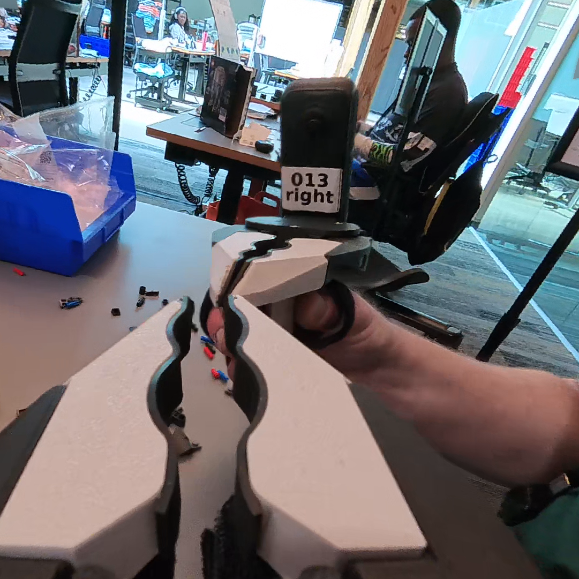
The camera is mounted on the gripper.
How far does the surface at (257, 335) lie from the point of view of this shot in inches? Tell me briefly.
Measured from the camera, the surface at (257, 335) is 4.3 inches away.
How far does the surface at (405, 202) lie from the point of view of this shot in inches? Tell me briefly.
Measured from the camera, the surface at (405, 202) is 86.5 inches away.
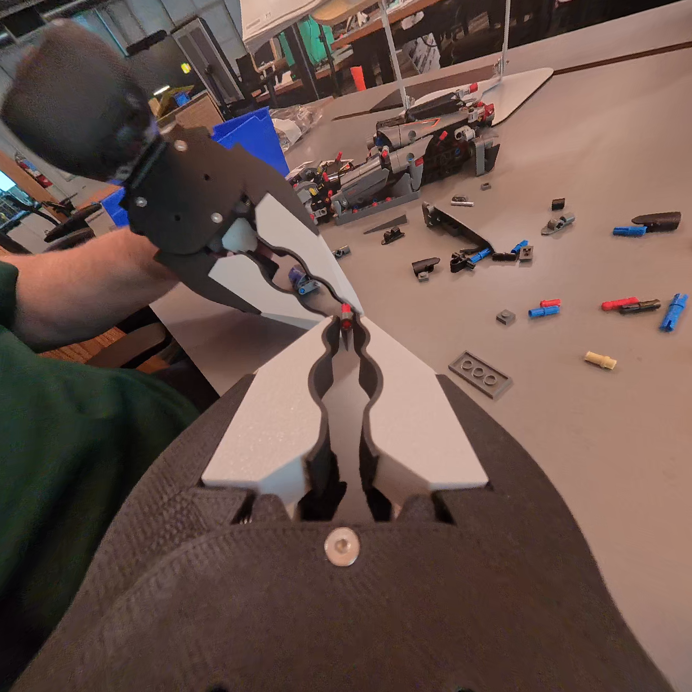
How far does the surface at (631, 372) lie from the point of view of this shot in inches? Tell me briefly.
Measured from the camera, the surface at (631, 372) is 5.7 inches away.
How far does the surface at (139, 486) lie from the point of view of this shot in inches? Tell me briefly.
Measured from the camera, the surface at (139, 486) is 2.5 inches away.
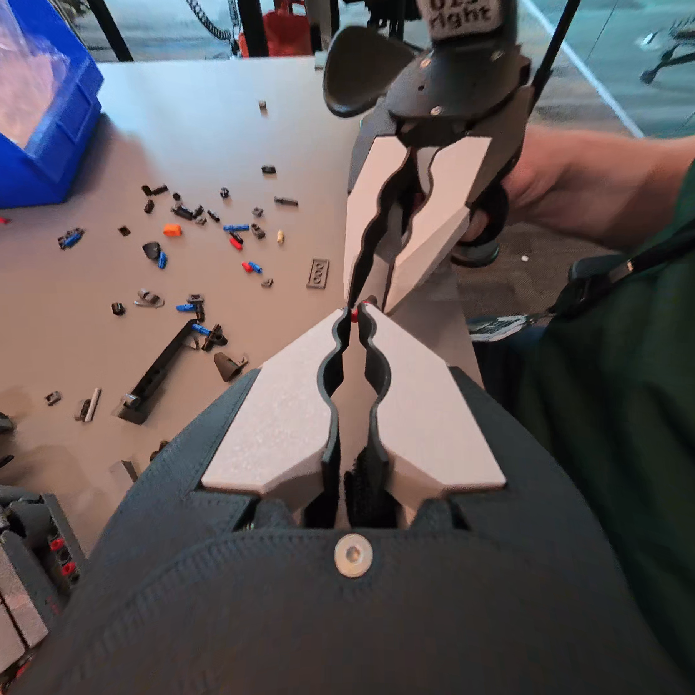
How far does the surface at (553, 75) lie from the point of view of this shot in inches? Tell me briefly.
Measured from the camera, the surface at (553, 75) is 74.1 inches away.
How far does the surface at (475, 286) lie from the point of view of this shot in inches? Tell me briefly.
Measured from the camera, the surface at (475, 286) is 46.8 inches away.
